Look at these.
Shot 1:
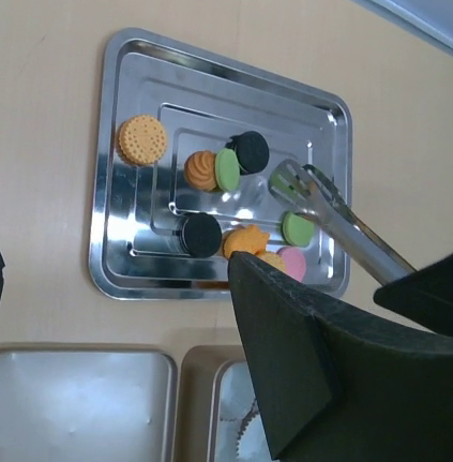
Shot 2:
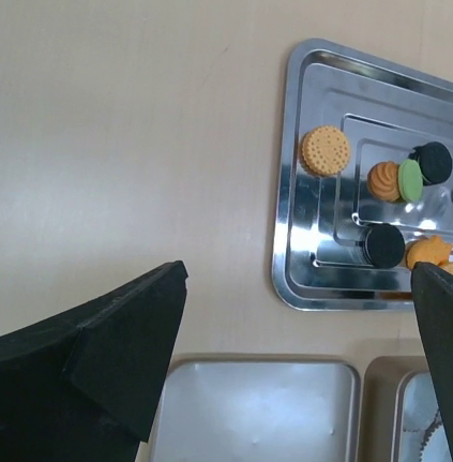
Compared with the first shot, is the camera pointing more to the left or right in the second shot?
left

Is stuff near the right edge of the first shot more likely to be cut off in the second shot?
yes

